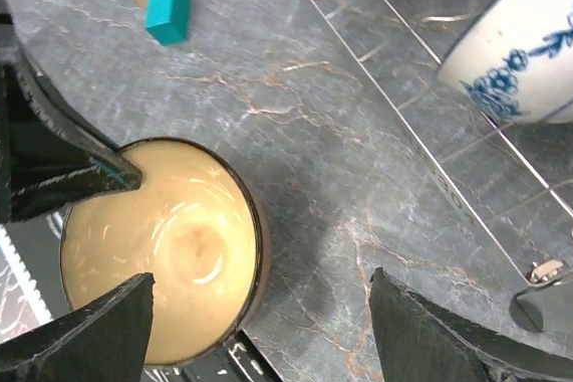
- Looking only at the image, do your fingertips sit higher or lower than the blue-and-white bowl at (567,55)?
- lower
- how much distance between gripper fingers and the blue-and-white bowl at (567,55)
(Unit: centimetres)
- 12.5cm
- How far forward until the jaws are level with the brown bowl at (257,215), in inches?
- 2.6in
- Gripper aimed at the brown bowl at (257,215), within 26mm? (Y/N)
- N
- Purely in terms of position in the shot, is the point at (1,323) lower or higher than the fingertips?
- lower
